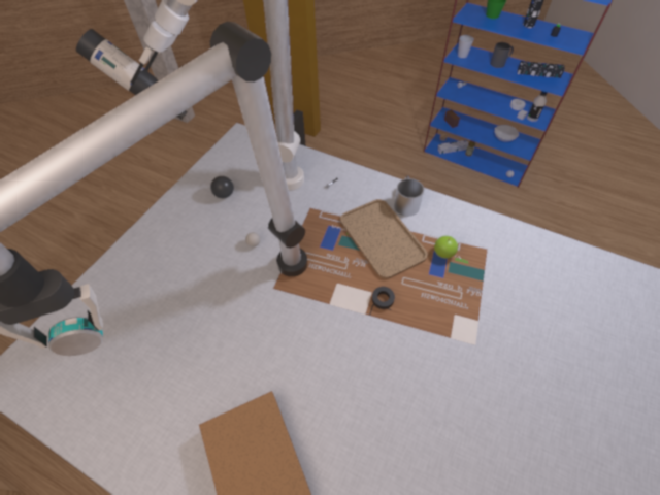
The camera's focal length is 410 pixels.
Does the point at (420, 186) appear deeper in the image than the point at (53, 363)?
yes
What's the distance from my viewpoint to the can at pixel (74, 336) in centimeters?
72.3
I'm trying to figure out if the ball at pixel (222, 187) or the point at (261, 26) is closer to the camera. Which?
ball at pixel (222, 187)
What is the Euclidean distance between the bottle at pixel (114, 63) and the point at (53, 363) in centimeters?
78.6
